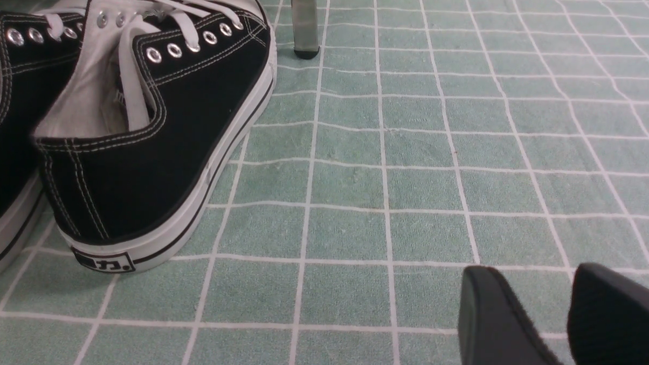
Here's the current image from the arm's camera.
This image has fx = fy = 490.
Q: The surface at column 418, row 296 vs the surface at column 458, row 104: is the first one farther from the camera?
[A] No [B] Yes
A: A
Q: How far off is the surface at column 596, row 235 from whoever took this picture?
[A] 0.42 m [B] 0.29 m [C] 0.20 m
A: B
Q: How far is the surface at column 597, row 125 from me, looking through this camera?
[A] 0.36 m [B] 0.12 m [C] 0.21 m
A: A
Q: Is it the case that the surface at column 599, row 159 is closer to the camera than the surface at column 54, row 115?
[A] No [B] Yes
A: A
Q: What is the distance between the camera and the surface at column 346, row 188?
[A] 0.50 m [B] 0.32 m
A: B
